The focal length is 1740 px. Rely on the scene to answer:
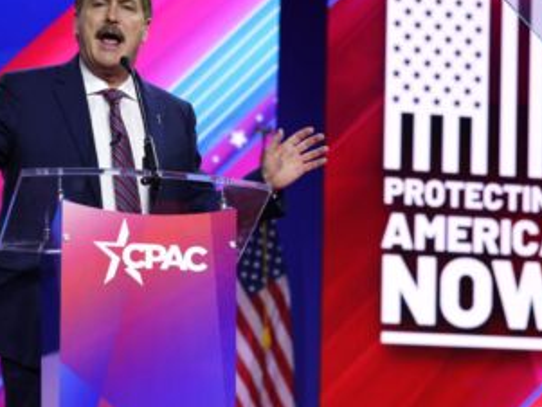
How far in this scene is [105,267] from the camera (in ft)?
10.3

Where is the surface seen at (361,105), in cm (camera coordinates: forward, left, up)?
(899, -46, 50)

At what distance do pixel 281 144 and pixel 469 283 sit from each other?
5.74 metres

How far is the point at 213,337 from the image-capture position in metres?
3.21

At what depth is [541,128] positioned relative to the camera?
359 inches

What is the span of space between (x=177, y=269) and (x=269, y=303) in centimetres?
593

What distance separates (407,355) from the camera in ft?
29.5

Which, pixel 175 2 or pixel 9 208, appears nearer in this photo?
pixel 9 208

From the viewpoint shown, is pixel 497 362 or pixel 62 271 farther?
pixel 497 362

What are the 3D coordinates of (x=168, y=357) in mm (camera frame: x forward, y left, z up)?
(3163, 187, -281)

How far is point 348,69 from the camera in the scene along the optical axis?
9.01 meters

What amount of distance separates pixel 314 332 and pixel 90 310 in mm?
5842

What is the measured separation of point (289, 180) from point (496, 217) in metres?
5.76

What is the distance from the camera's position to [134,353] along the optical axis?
3.14 meters

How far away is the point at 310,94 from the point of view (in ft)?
30.3

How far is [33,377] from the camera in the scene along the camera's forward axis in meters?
3.34

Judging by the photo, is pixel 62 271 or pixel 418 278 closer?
pixel 62 271

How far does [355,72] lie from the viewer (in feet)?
29.6

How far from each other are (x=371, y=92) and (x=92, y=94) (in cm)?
561

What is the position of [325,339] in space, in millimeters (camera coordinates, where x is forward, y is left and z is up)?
(8877, -276, -694)

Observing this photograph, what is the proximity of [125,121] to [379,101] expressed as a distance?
5.63 m
